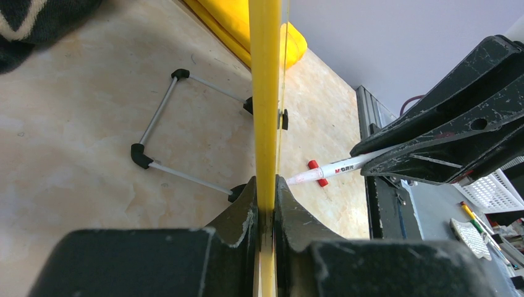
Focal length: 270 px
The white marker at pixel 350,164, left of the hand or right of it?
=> right
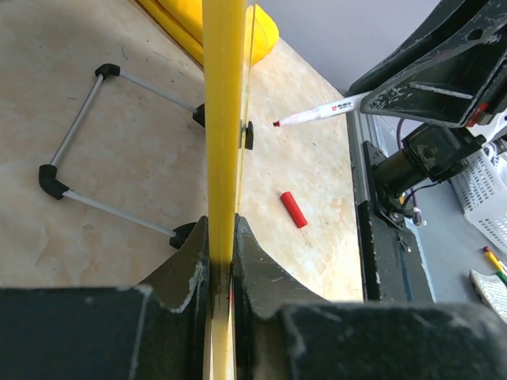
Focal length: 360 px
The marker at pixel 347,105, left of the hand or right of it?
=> right
